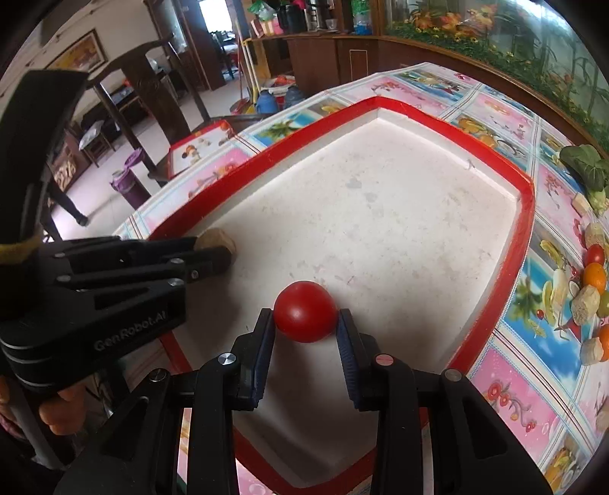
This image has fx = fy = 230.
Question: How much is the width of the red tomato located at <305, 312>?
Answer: 29 mm

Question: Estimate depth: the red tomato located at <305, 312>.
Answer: 102 mm

